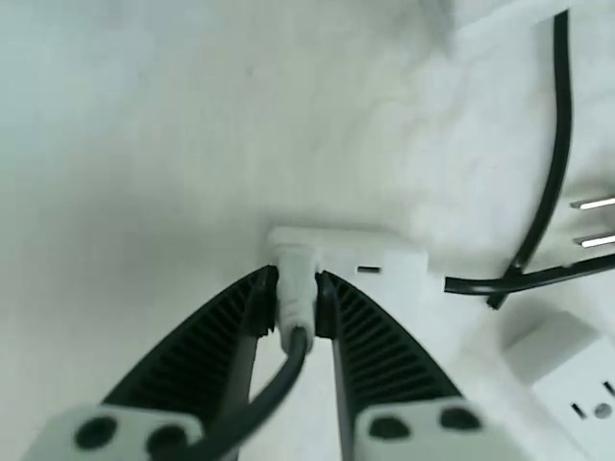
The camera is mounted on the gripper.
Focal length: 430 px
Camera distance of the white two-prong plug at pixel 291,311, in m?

Around 0.12 meters.

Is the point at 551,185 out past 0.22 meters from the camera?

No.

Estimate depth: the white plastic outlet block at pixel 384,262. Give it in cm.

The camera is 14 centimeters from the white plastic outlet block at pixel 384,262.

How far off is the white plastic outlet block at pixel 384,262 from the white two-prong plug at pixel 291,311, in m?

My estimate is 0.04 meters.

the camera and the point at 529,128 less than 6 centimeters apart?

No.

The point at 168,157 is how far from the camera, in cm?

The camera is 13 centimeters from the point at 168,157.

